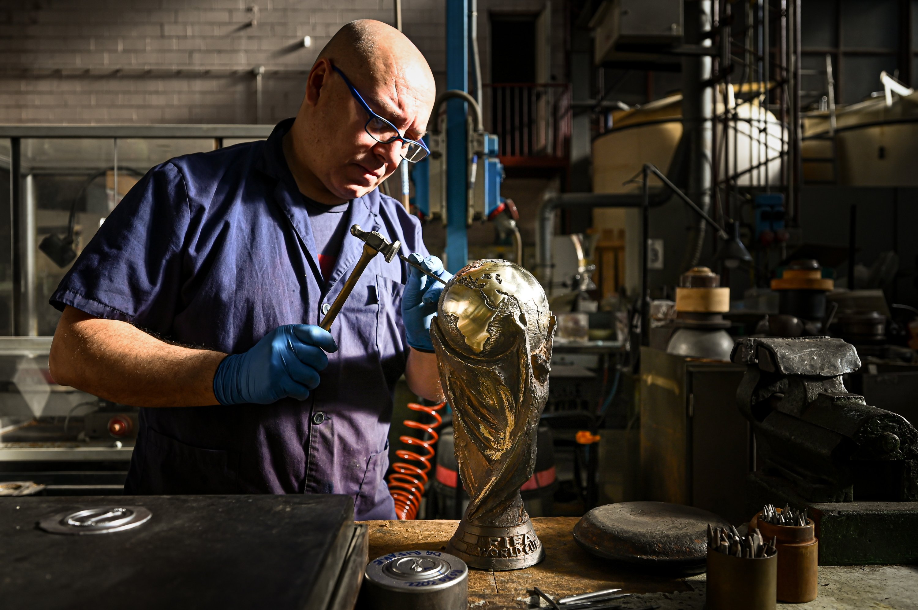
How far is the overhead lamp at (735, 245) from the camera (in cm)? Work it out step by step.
Endpoints: (733, 221), (748, 261)
Real size ≈ 23.4 cm
Apparent size = √((748 − 733)² + (261 − 221)²) = 43 px
Focal length ≈ 610 px
Distance from the camera = focal length × real size ÷ apparent size = 610 × 23.4 ÷ 43 = 332.0 cm
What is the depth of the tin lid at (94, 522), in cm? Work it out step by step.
Endpoints: (39, 526), (151, 515)
Real size ≈ 12.1 cm
Apparent size = √((151 − 39)² + (526 − 515)²) = 113 px
Distance from the camera = focal length × real size ÷ apparent size = 610 × 12.1 ÷ 113 = 65.3 cm
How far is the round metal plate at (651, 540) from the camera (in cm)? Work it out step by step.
Endpoints: (574, 526), (707, 544)
Real size ≈ 21.6 cm
Apparent size = √((707 − 574)² + (544 − 526)²) = 134 px
Distance from the camera = focal length × real size ÷ apparent size = 610 × 21.6 ÷ 134 = 98.3 cm
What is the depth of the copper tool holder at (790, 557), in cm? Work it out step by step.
Endpoints: (758, 512), (814, 599)
Real size ≈ 14.6 cm
Apparent size = √((814 − 758)² + (599 − 512)²) = 103 px
Distance from the camera = focal length × real size ÷ apparent size = 610 × 14.6 ÷ 103 = 86.5 cm
